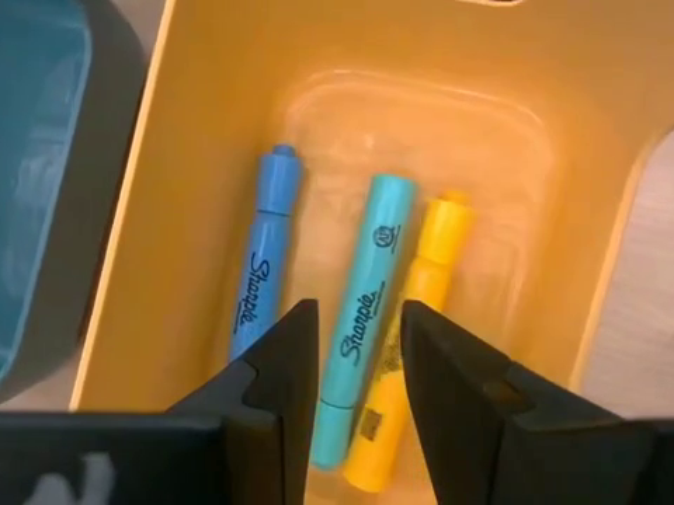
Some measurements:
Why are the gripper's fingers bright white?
They are not white; they are black.
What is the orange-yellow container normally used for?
Holding or storing items.
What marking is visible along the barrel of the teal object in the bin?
The brand name "Sharpie" is printed along it in dark lettering.
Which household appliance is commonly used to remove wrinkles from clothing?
An iron.
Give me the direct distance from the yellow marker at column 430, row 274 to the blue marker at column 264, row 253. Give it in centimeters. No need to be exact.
6 cm.
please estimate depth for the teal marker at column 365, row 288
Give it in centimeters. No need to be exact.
17 cm.
